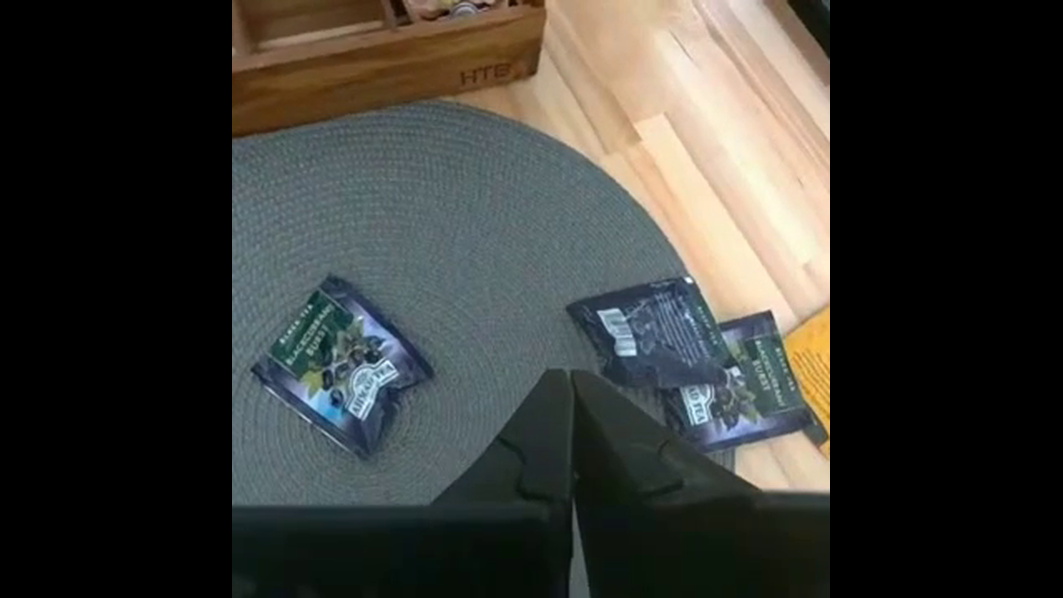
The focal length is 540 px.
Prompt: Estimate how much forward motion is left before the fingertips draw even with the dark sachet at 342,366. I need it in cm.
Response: 14 centimeters

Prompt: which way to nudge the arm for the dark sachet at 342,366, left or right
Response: Left

